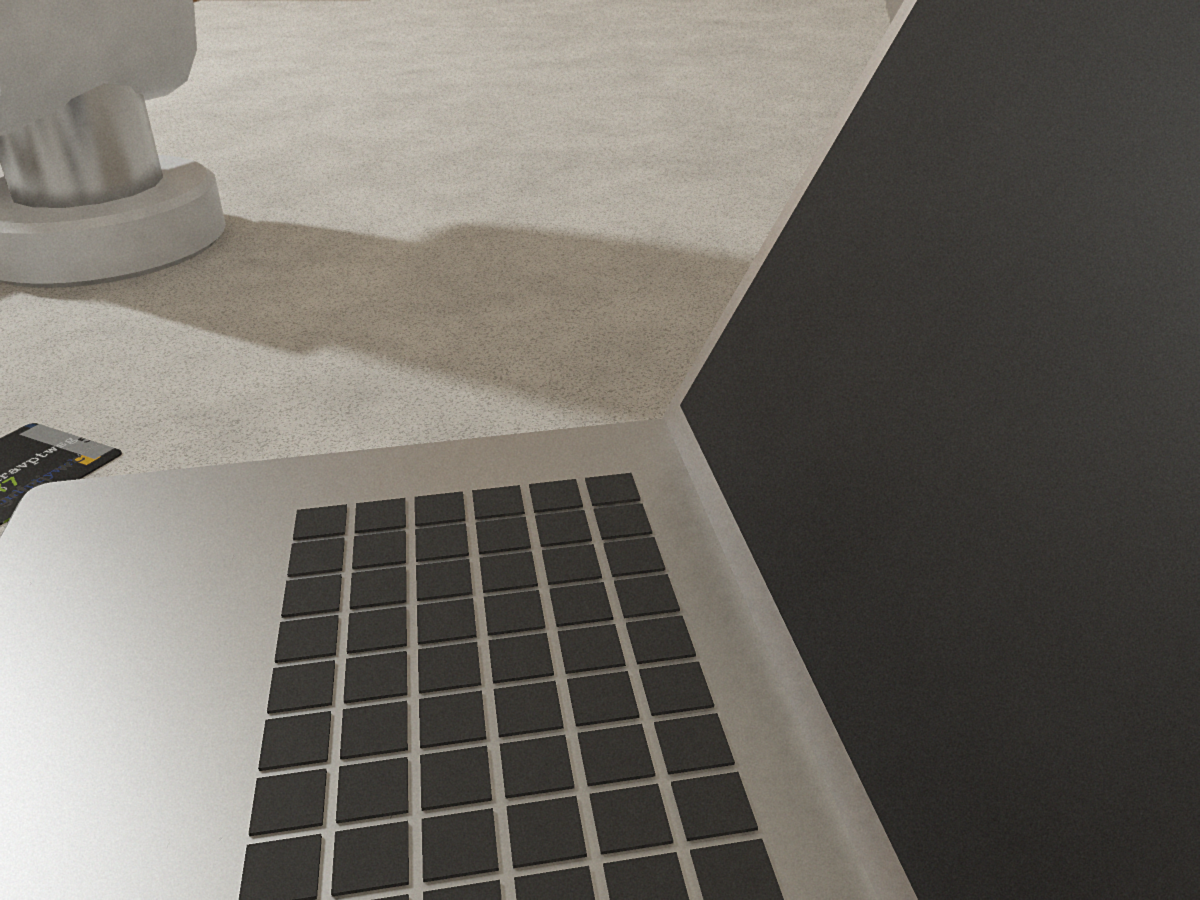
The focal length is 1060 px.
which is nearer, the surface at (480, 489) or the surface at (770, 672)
The surface at (770, 672) is in front.

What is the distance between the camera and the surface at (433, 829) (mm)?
Around 233 mm.

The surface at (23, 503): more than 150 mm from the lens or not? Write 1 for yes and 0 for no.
1

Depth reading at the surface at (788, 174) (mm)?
Around 691 mm.

